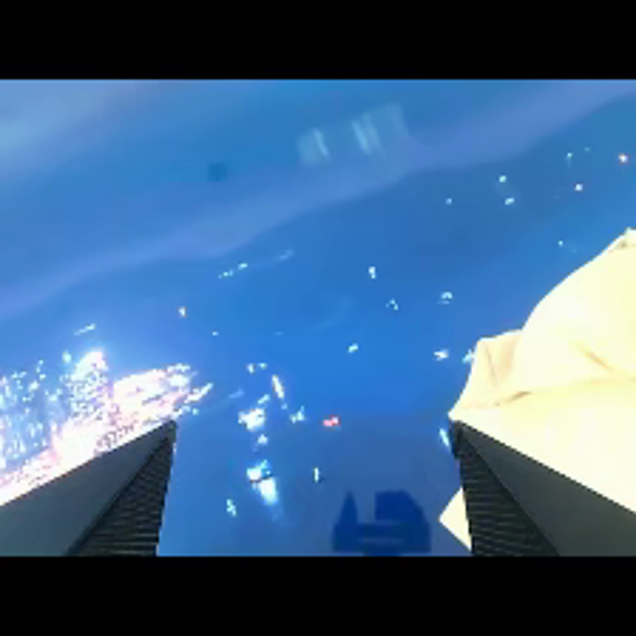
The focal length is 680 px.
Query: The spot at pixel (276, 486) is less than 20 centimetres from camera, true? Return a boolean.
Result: False
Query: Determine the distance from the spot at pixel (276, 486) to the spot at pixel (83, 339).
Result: 21 centimetres
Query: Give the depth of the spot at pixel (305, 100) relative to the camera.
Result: 61 centimetres
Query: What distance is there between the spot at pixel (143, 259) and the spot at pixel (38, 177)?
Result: 14 centimetres
